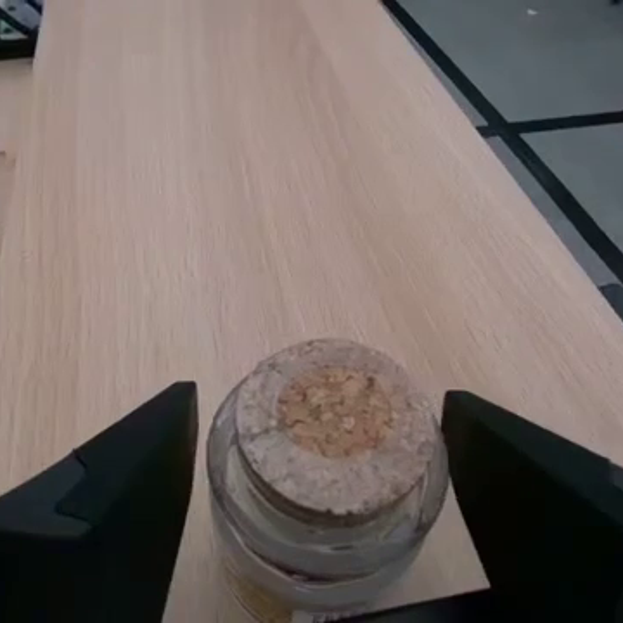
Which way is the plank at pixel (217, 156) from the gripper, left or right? Left
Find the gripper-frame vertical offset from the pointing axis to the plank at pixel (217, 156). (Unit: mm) Up: 36 millimeters
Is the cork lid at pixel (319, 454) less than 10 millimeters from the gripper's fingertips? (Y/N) N
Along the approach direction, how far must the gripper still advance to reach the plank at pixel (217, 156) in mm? 144 millimeters
